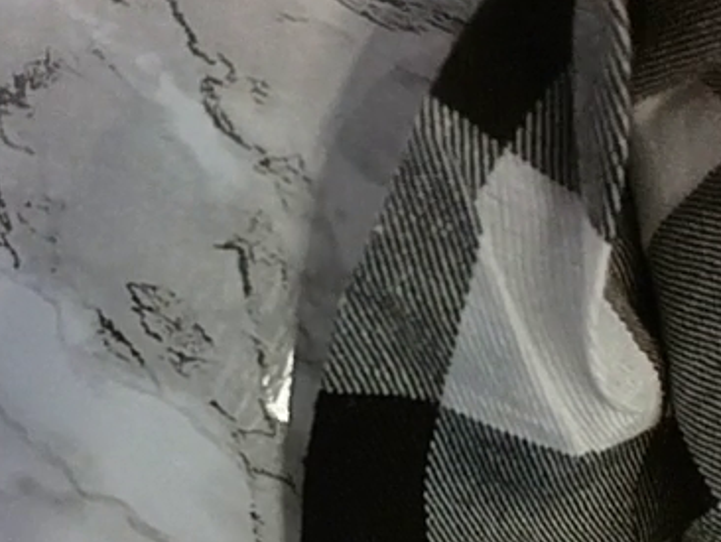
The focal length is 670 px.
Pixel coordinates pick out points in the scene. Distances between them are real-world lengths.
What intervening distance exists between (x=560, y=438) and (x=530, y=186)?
0.111 feet

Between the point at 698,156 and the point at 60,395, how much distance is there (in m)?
0.09

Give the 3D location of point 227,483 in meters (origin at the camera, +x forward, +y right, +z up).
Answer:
(0.089, -0.019, -0.030)

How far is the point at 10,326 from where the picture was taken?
81 millimetres

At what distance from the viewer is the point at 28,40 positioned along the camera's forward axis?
83mm

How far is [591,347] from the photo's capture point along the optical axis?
0.08 m

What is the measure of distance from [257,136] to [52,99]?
0.03m

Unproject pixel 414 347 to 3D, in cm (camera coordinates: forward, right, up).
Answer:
(8.4, 0.7, -1.0)

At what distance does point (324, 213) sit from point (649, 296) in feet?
0.15

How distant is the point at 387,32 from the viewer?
0.324 feet

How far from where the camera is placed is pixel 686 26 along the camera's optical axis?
75 millimetres

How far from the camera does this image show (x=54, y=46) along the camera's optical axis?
8.4cm

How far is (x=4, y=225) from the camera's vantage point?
0.08 meters

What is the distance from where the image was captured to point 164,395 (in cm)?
8.7

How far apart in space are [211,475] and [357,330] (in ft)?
0.10

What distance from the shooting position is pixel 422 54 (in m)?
0.10

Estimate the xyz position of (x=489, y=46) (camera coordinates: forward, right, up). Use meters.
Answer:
(0.077, 0.016, 0.027)

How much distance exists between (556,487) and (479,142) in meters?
0.05
